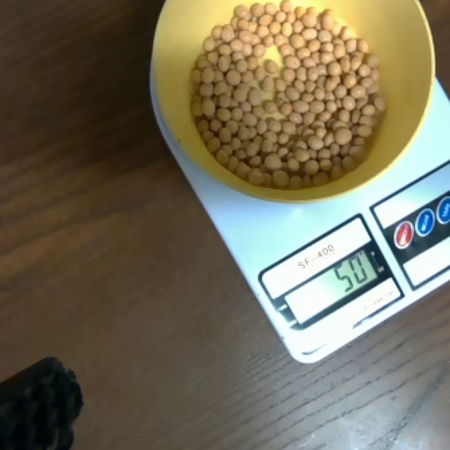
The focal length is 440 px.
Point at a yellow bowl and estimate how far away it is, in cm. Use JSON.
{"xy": [382, 10], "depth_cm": 21.2}
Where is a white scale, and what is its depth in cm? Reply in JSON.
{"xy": [343, 257], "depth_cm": 24.4}
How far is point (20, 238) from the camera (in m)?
0.253
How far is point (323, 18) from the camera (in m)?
0.220
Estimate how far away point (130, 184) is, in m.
0.259
